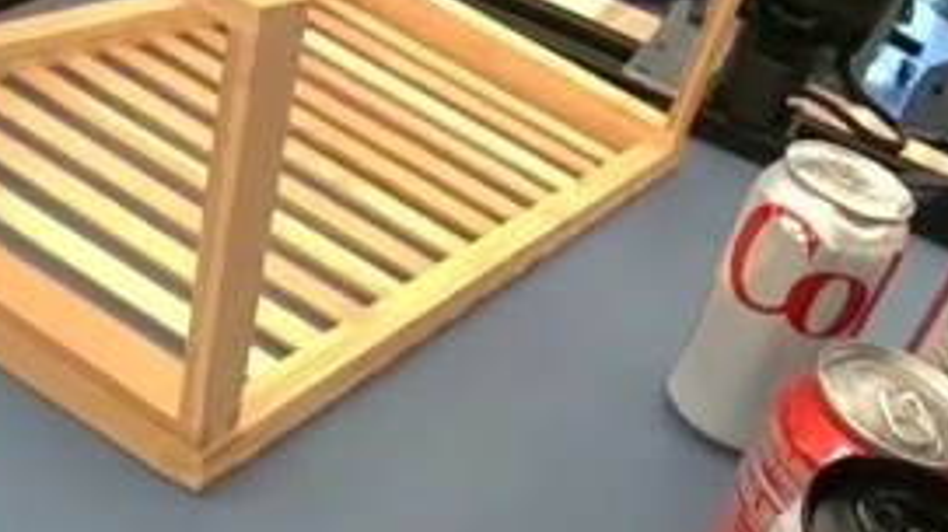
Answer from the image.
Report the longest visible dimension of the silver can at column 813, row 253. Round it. Approx. 13 centimetres.
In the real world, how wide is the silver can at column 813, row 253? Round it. Approx. 6 centimetres.
